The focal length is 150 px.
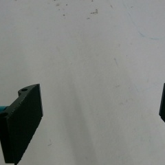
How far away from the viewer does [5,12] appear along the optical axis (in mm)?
242

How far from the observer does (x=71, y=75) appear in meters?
0.231

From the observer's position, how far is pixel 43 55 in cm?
23.3

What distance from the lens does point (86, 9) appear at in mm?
260

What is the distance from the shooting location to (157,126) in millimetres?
227

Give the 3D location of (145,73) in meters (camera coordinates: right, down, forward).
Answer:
(0.104, -0.015, 0.246)

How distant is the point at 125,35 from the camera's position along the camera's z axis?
0.258 metres

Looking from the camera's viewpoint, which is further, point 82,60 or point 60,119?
point 82,60

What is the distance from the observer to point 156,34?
266mm

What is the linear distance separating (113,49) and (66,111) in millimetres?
127

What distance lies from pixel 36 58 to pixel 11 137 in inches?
7.05

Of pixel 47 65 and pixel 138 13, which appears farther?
pixel 138 13

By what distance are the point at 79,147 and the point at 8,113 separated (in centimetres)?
16.2

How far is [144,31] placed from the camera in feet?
0.866

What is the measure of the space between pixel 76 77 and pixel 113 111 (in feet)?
0.249

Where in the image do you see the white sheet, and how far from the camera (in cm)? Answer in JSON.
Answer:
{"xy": [84, 51], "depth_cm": 24.2}

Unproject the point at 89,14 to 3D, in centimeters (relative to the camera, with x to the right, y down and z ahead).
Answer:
(1.3, -11.9, 25.9)

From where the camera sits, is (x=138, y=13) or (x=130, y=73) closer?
(x=130, y=73)
